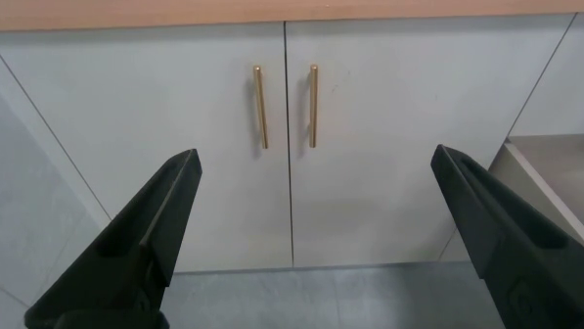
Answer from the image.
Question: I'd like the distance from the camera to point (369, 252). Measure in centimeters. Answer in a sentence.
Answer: Point (369, 252) has a depth from the camera of 80.9 centimeters.

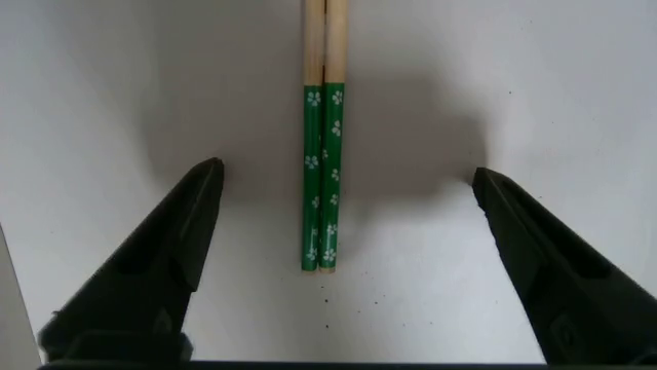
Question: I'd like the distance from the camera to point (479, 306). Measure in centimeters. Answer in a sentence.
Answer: Point (479, 306) has a depth from the camera of 17.2 centimeters.

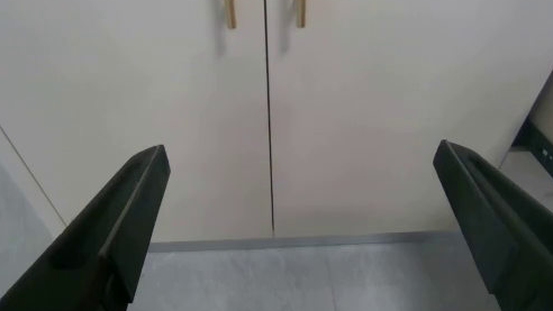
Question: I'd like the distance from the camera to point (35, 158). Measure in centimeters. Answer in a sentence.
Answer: Point (35, 158) has a depth from the camera of 54.8 centimeters.

